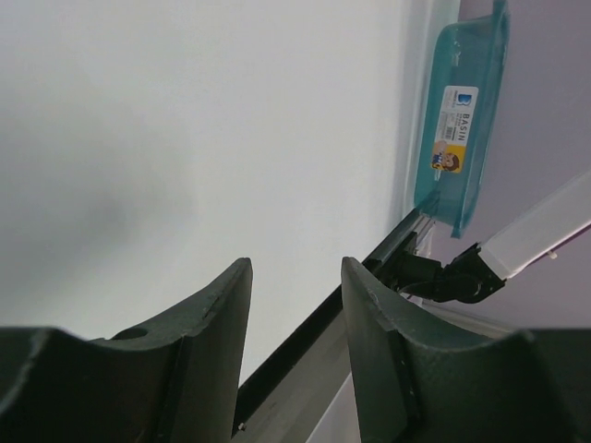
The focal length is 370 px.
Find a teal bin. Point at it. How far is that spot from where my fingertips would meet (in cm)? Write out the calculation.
Where the fingertips would meet: pixel (293, 261), depth ≈ 14.9 cm
Teal bin: pixel (471, 48), depth ≈ 52.2 cm
Forward = object depth - fingertip depth = 52.2 - 14.9 = 37.3 cm
Right of the fingertips ≈ 25.1 cm
Down from the fingertips ≈ -25.9 cm
Straight-line distance = sqrt(forward^2 + right^2 + down^2) = sqrt(37.3^2 + 25.1^2 + (-25.9)^2) = 51.9 cm
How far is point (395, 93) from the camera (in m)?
0.433
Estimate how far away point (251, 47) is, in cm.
20.1
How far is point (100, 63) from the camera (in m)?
0.132
